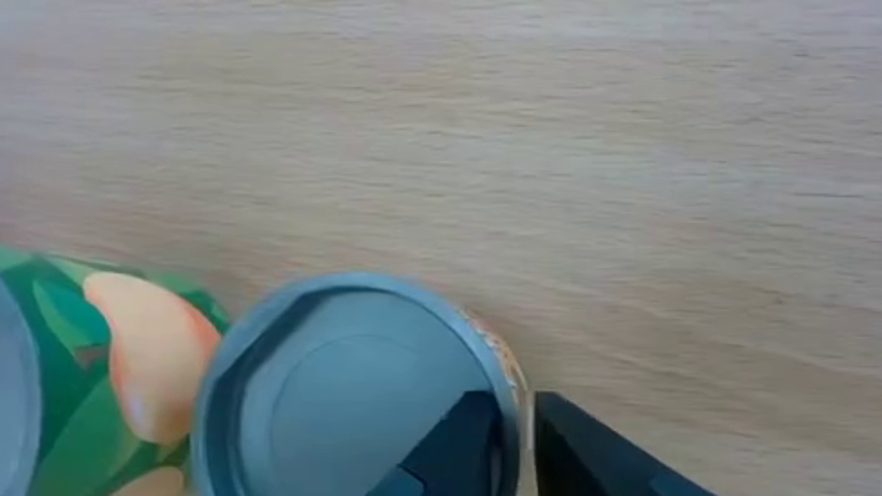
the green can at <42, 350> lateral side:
Left.
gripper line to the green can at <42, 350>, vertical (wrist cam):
Up 0.018 m.
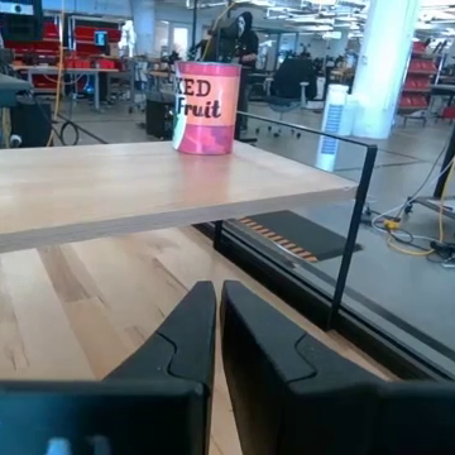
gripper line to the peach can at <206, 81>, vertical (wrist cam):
Up 0.053 m.
